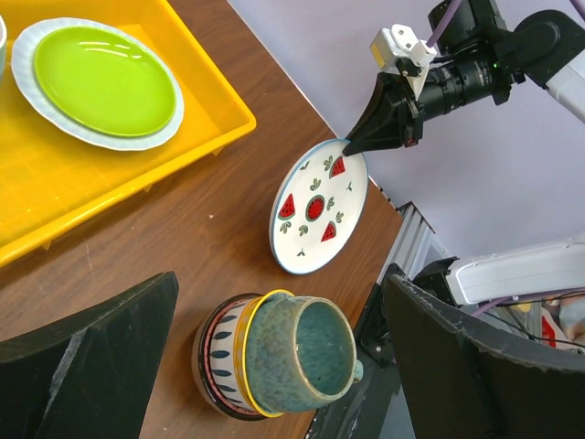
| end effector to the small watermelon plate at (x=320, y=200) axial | 11.3 inches. |
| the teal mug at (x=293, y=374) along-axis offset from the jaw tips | 0.8 inches. |
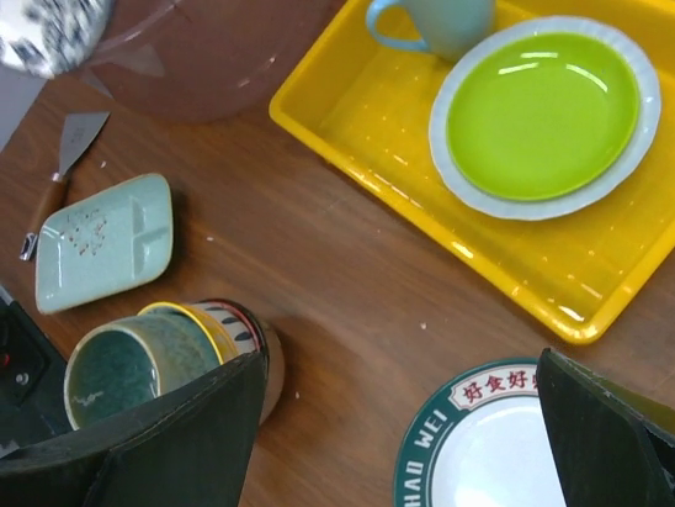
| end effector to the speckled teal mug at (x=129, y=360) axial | 5.4 inches. |
